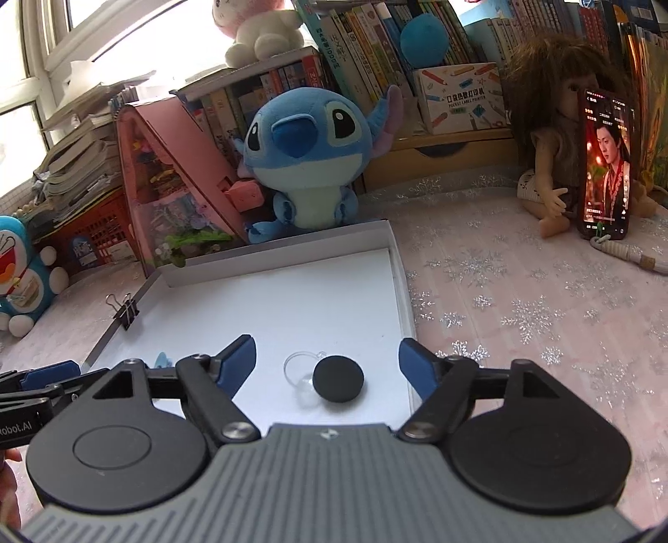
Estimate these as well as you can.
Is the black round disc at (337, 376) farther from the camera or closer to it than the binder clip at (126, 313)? Closer.
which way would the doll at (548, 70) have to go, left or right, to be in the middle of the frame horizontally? Left.
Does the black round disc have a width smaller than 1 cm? No.
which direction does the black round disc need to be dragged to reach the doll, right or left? Right.
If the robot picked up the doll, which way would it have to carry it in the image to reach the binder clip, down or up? Down.
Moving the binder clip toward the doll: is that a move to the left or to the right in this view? Right.
